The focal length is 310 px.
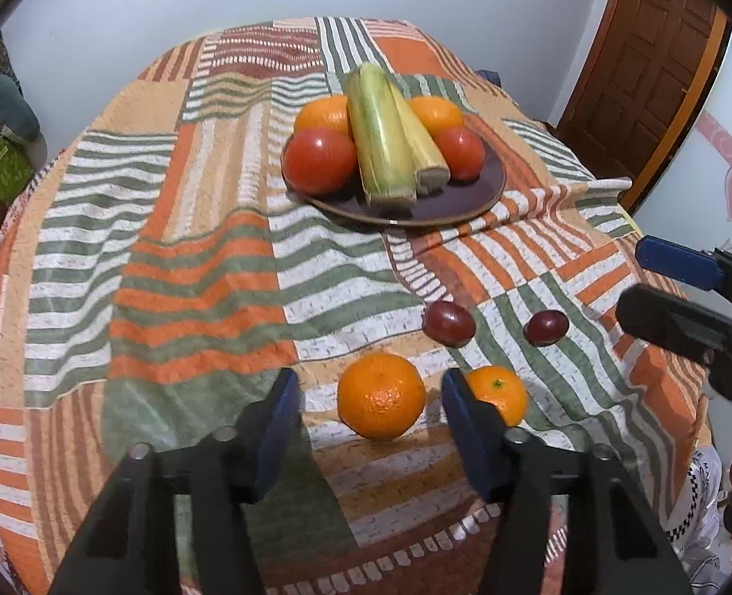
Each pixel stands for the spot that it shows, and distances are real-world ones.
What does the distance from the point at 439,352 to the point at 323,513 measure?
97 mm

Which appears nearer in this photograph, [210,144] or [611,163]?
[210,144]

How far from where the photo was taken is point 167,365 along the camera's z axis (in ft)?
0.453

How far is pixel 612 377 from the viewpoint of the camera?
14.4 centimetres

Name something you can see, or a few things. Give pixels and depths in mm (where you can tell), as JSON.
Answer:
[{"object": "wooden door", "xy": [656, 73]}, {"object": "dark plate", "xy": [476, 201], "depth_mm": 212}]

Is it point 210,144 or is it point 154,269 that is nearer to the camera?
point 154,269

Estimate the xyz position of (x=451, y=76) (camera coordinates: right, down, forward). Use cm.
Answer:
(14.9, -39.0, 42.5)

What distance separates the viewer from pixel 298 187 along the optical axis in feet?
0.652

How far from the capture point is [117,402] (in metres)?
0.111

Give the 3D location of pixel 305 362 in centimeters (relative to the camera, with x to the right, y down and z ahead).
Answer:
(-3.0, 3.2, 14.8)

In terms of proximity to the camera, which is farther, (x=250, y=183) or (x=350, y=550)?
(x=250, y=183)

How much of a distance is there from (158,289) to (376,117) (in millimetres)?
181

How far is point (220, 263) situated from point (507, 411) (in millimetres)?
177

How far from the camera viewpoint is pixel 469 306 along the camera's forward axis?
0.169m

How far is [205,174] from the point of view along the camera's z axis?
23.9cm

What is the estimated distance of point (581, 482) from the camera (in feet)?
0.176

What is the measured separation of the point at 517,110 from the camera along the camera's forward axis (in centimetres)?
42.5

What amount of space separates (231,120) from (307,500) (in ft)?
1.202
